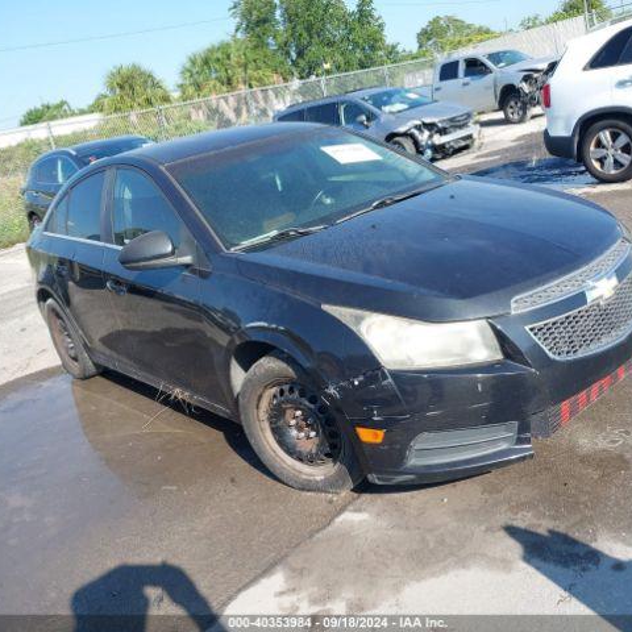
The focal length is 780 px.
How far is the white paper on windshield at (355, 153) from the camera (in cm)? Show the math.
Edges: (321, 148), (382, 159)
Real size: about 38.9 cm
Size in the image = sqrt((382 - 321)^2 + (159 - 148)^2) = 62 px
Depth = focal length * real size / size in the image = 780 * 38.9 / 62 = 489.4 cm
